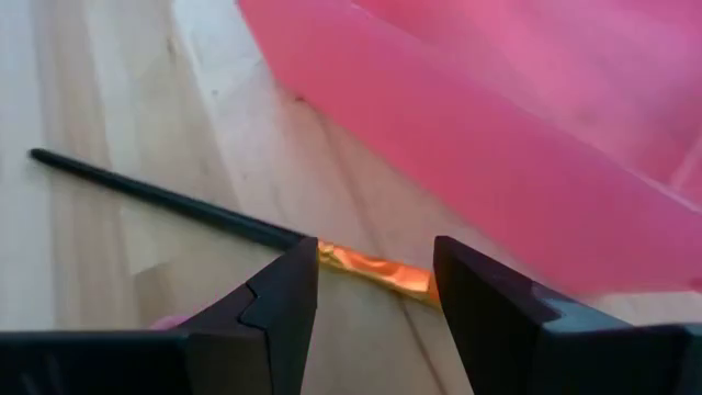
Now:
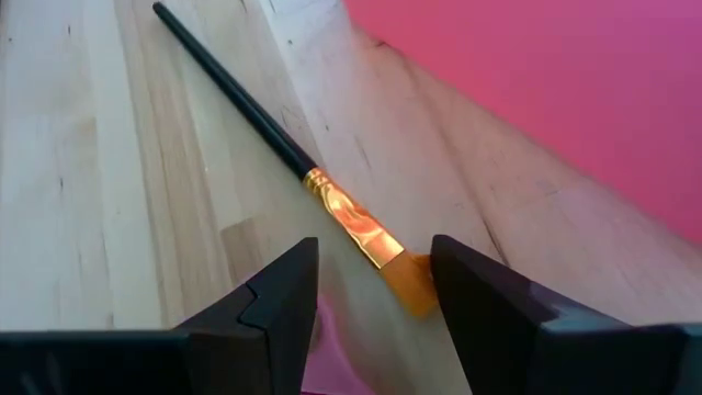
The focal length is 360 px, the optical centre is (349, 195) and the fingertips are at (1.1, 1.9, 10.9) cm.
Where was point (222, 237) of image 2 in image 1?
[133, 280]
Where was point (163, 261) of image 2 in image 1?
[67, 309]
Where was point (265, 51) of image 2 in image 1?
[190, 100]
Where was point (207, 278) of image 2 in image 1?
[113, 320]
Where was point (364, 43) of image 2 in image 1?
[284, 97]
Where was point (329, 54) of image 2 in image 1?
[251, 106]
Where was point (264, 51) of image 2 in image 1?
[189, 100]
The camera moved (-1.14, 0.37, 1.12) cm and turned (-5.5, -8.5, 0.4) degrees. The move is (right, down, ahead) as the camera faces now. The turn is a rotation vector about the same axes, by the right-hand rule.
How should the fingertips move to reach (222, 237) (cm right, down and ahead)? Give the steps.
Match in image 1: (133, 280)
Lens distortion: small
Corrected for the turn = (133, 280) rotated by (5.5, 8.5, -0.4) degrees = (203, 241)
Parallax in x = 203 - 222 = -19 px
Pixels from centre = 203 - 349 = -146 px
Depth = (focal length * move right - pixels from centre * move ahead) / parallax = (360 * (-1.14) - (-146) * 1.12) / (-19) = (-410.4 - (-163.52)) / (-19) = -246.88 / (-19) = 13.0 cm
Right of the camera = (x - centre x) * depth / focal length = (222 - 349) * 13.0 / 360 = -4.6 cm
Down from the camera = (y - centre y) * depth / focal length = (237 - 195) * 13.0 / 360 = 1.5 cm
From the fingertips = (right, down, depth) - fingertips = (-4.6, 1.5, 13.0) - (1.1, 1.9, 10.9) = (-5.7, -0.4, 2.1) cm
Between the fingers? no
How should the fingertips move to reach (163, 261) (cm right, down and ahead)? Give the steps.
Match in image 1: (67, 309)
Lens distortion: small, but the shift is too small to rely on once the turn is undone
Depth ~ 12.3 cm
Right of the camera = (x - centre x) * depth / focal length = (163 - 349) * 12.3 / 360 = -6.4 cm
Down from the camera = (y - centre y) * depth / focal length = (261 - 195) * 12.3 / 360 = 2.3 cm
From the fingertips = (right, down, depth) - fingertips = (-6.4, 2.3, 12.3) - (1.1, 1.9, 10.9) = (-7.5, 0.4, 1.4) cm
Between the fingers? no
